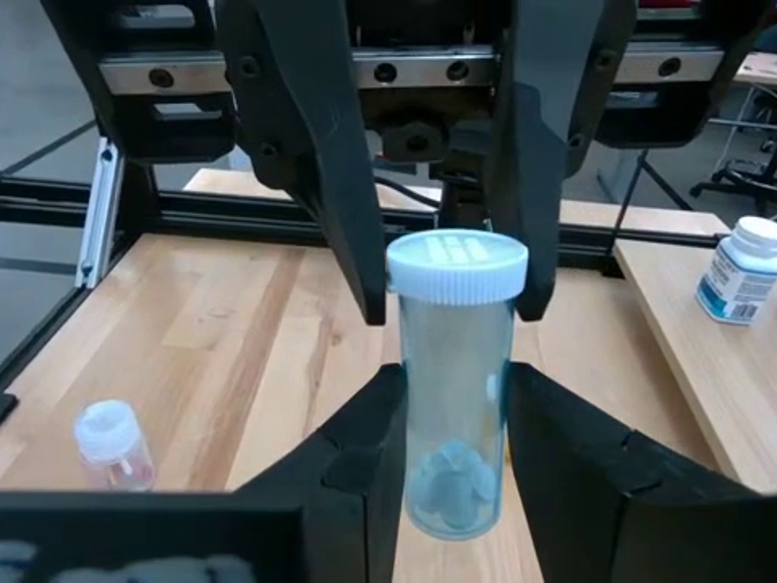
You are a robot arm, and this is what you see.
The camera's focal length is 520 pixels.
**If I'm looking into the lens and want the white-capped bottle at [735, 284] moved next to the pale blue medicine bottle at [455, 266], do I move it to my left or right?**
right

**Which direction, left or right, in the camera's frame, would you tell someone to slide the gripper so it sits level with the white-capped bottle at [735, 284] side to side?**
right

